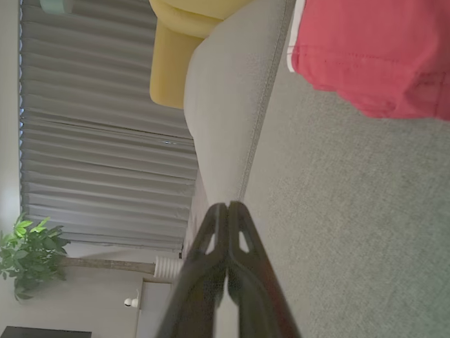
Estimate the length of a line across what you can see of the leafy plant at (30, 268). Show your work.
Real span ≈ 72.3 cm
Edge pixels: (27, 298), (35, 225)
Apparent span = √((35 - 27)² + (298 - 225)²) = 73 px
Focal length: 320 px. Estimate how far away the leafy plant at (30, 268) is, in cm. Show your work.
Depth = focal length · real span / apparent span = 320 · 72.3 / 73 = 316.9 cm
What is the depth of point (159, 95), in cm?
283.5
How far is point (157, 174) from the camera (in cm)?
394.0
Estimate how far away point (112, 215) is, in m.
4.056
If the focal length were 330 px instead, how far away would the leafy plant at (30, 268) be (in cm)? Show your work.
Depth = focal length · real span / apparent span = 330 · 72.3 / 73 = 326.8 cm
